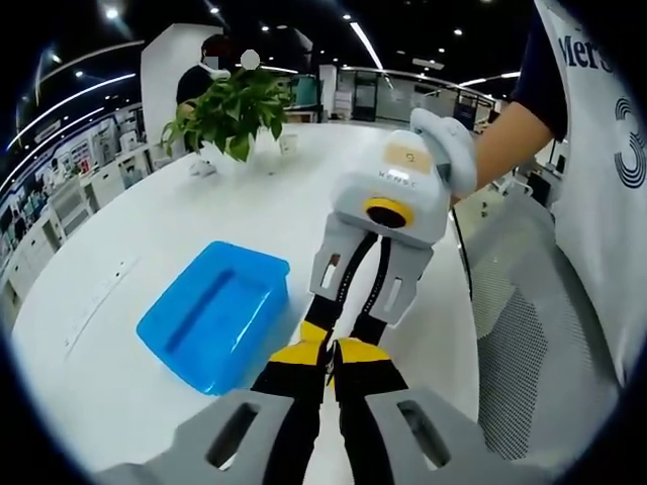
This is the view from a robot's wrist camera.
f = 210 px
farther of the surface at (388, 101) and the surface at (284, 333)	surface at (388, 101)
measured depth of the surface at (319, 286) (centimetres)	15.8
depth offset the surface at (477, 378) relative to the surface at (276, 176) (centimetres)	-42.1
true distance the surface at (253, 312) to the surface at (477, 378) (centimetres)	28.6
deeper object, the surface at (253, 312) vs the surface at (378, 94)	surface at (378, 94)
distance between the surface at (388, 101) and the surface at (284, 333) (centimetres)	655.0
